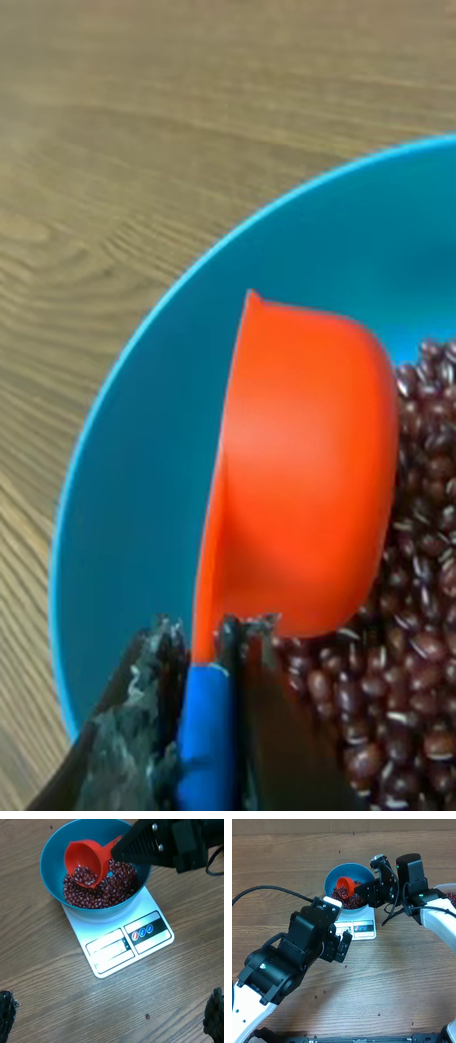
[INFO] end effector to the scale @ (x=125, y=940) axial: 0.23m.
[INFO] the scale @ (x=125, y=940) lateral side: Right.
